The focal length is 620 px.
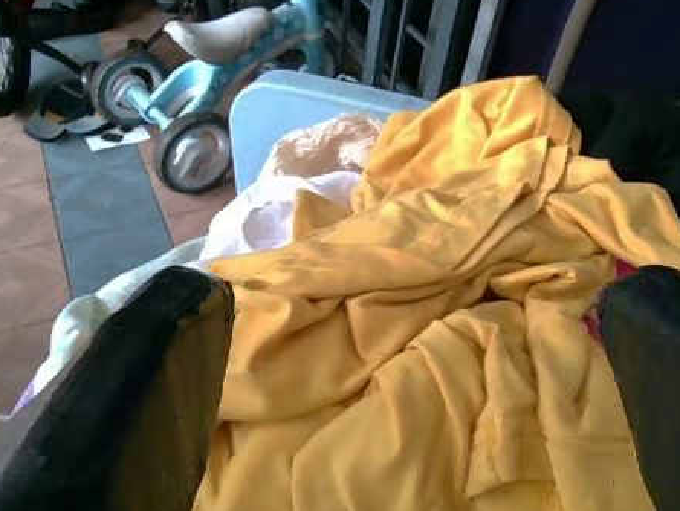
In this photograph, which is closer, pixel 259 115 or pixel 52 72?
pixel 259 115

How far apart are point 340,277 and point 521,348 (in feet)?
0.208

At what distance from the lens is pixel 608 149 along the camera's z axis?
12.03 inches

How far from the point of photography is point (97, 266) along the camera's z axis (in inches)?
42.72

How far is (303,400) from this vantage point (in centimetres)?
18.7

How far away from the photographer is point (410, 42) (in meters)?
1.227

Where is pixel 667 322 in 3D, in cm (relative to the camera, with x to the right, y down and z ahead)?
(4.3, 0.9, 7.9)

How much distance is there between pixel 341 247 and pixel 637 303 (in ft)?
0.449

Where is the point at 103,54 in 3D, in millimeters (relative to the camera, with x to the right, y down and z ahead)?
(-557, -475, 1500)

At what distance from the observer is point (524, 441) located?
0.172m

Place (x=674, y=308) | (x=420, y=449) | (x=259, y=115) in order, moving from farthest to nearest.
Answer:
1. (x=259, y=115)
2. (x=420, y=449)
3. (x=674, y=308)

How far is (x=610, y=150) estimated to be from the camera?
30.4 cm

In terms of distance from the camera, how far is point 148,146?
1.304 meters

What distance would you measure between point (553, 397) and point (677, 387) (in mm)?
106

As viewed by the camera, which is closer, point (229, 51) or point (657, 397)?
point (657, 397)

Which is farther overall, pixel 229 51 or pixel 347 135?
pixel 229 51

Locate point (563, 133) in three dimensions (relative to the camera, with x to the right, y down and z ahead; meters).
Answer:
(0.115, -0.063, 0.316)

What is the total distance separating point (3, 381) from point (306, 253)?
2.935 feet

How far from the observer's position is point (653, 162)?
0.971 ft

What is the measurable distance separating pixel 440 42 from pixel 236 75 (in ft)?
1.327

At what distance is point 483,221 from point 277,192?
0.126 meters

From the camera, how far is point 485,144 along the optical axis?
0.329 metres

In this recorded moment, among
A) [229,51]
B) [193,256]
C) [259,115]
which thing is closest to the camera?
[193,256]
